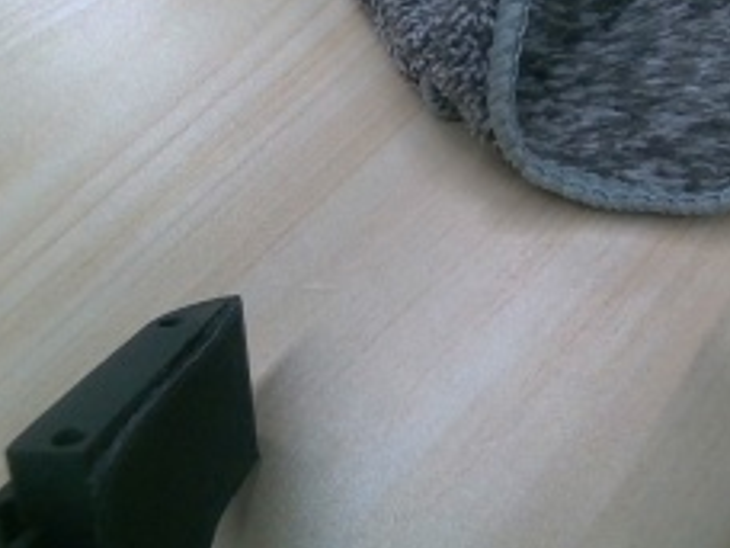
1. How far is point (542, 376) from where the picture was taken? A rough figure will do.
10cm
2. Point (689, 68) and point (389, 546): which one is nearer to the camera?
point (389, 546)
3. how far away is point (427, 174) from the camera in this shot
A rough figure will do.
13cm
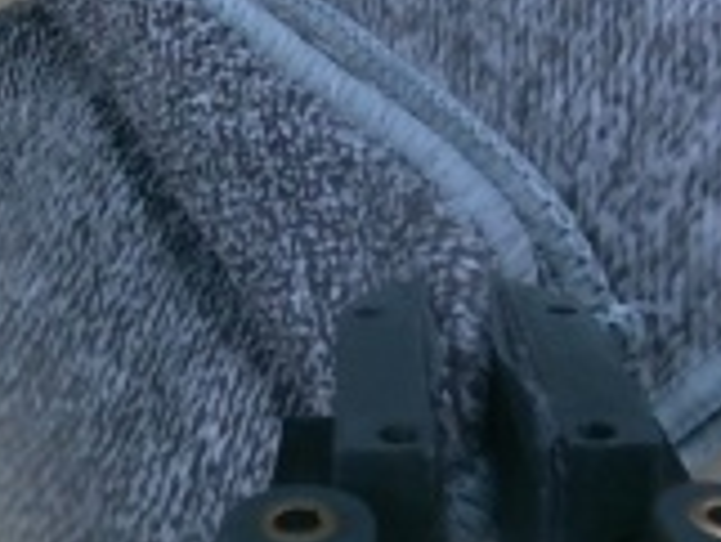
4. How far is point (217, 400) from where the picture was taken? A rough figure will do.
12cm
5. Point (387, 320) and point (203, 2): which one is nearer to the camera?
point (387, 320)
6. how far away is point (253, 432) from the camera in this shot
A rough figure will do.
11cm
